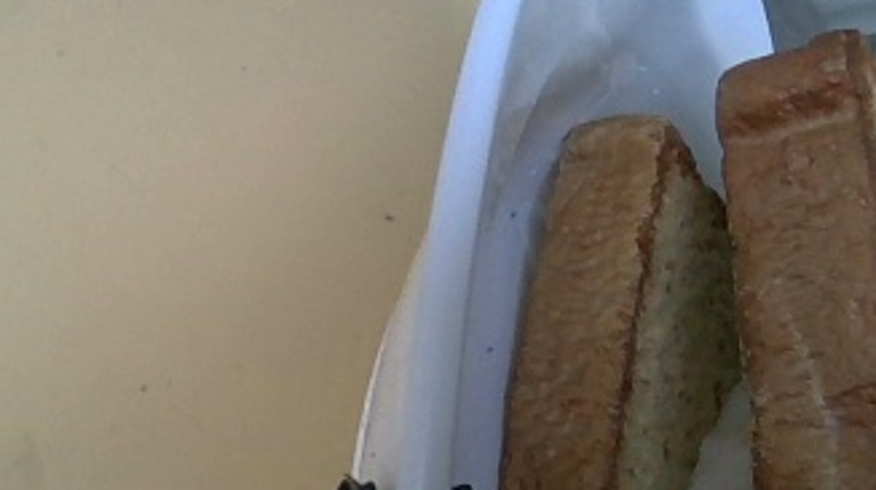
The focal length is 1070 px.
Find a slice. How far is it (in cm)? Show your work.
Pixel: (630, 360)
Edge pixels: (512, 372), (720, 412)
Apparent size = √((720 - 512)² + (412 - 372)²) = 212 px
True size ≈ 2.7 cm
Depth = focal length × true size / apparent size = 1070 × 2.7 / 212 = 13.6 cm
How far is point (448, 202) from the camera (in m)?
0.086
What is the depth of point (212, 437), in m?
0.178
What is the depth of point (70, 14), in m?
0.163
